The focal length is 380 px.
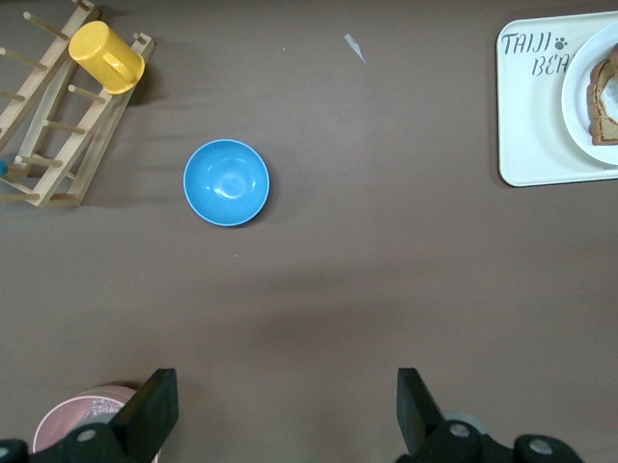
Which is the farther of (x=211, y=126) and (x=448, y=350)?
(x=448, y=350)

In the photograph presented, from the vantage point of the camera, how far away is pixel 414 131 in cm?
62.2

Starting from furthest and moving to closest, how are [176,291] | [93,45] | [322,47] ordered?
[176,291] > [322,47] > [93,45]

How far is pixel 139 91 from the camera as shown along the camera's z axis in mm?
614

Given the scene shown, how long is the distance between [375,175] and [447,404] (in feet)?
1.444

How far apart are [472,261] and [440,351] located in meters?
0.171

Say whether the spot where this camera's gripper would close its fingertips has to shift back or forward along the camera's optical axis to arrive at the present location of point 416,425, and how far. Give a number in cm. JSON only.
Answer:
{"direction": "back", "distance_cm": 4.4}

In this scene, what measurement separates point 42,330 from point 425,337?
688 mm

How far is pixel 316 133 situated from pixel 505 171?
1.068 feet

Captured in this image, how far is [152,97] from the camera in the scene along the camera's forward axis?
2.019 ft

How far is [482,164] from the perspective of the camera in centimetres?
62.8

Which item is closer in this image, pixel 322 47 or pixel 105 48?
pixel 105 48

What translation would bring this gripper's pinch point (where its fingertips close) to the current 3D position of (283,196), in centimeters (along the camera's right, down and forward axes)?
(-3.8, -13.0, 47.2)

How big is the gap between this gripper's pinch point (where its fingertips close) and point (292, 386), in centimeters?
55.8

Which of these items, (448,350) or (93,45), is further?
(448,350)

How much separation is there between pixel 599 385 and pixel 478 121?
528 millimetres

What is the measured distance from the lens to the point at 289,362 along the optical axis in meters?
0.674

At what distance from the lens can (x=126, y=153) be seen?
0.627 meters

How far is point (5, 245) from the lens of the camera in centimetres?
64.8

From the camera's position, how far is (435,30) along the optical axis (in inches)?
23.71

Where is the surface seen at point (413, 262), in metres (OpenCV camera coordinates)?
(0.177, 0.047, 0.650)

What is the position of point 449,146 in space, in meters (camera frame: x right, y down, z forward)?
(0.230, -0.151, 0.625)

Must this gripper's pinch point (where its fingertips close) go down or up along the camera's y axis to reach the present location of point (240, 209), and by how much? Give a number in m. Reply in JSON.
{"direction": "up", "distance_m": 0.106}

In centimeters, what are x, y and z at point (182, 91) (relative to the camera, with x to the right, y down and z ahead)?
(-21.3, -23.9, 61.4)

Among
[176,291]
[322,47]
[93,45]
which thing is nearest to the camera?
[93,45]

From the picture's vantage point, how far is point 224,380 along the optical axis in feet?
2.227

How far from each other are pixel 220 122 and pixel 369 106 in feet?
0.814
